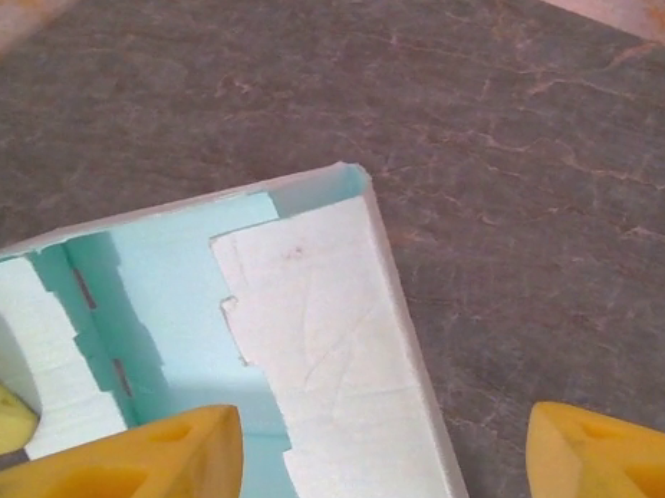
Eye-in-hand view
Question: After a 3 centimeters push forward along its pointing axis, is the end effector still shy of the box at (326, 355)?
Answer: yes

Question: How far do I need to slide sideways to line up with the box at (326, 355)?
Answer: left: 1.4 centimeters

